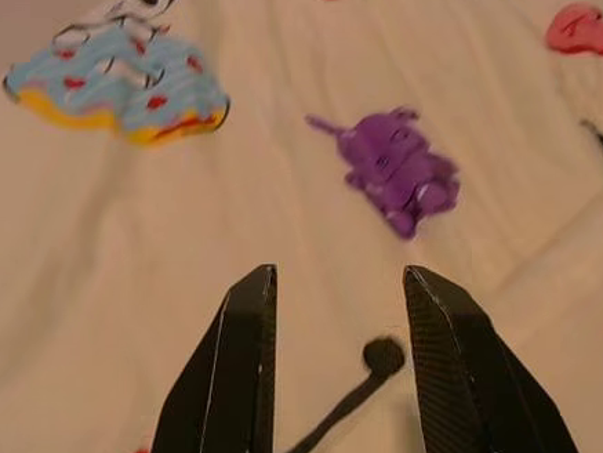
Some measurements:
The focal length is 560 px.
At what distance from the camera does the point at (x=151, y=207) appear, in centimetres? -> 30.3
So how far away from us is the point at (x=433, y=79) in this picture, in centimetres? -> 42.9
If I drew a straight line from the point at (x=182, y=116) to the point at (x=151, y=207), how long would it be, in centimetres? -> 8.1
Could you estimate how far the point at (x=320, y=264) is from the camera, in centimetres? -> 28.5
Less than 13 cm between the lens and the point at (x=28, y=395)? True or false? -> false
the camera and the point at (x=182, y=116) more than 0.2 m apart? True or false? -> true
